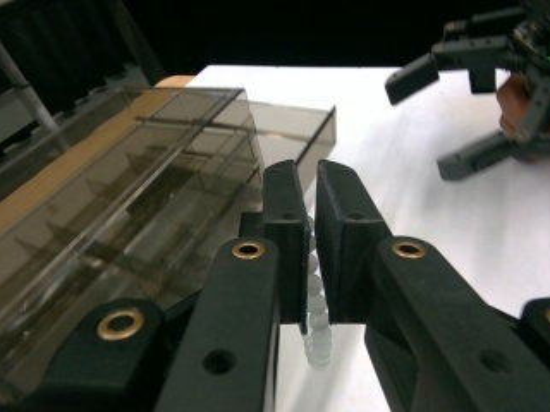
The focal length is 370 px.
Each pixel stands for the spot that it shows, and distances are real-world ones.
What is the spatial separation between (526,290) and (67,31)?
2602 mm

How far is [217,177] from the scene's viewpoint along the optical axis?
27.8 cm

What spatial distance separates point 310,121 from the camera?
0.872ft

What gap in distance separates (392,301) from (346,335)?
18.4 cm

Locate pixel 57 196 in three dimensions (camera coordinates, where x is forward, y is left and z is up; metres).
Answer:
(0.293, 0.170, 0.007)

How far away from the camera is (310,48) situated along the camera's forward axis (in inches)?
39.26

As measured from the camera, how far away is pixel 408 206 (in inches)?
12.16

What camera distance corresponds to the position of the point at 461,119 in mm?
384

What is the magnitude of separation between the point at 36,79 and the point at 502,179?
2431 mm

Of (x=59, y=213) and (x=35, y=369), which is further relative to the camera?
(x=59, y=213)

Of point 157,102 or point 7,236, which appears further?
point 157,102

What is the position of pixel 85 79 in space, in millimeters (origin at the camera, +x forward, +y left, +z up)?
(2322, 1179, 785)

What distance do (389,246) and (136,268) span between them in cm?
18.2

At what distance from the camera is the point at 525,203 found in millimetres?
287

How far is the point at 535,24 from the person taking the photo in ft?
0.791

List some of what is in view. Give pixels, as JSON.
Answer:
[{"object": "clear beaded ring", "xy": [315, 332]}]

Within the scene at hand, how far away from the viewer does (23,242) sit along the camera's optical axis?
10.43 inches

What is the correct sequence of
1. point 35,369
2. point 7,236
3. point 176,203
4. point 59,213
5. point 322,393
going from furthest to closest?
1. point 59,213
2. point 7,236
3. point 176,203
4. point 322,393
5. point 35,369
